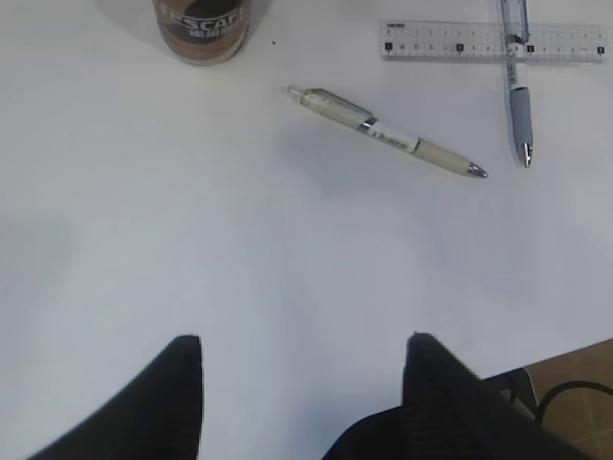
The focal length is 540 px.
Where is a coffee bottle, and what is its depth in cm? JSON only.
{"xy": [202, 20], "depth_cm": 29.2}
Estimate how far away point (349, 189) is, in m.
0.36
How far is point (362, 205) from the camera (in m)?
0.36
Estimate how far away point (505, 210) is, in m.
0.38
